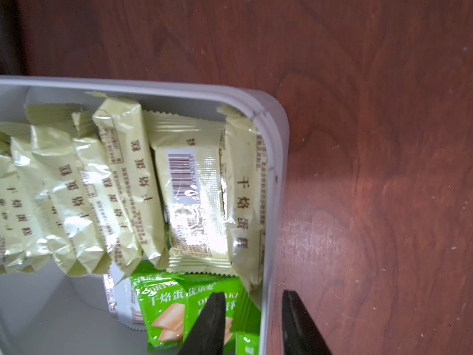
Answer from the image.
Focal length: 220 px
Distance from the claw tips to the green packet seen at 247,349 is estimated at 3 centimeters.
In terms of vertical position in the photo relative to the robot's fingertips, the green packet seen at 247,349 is further down.
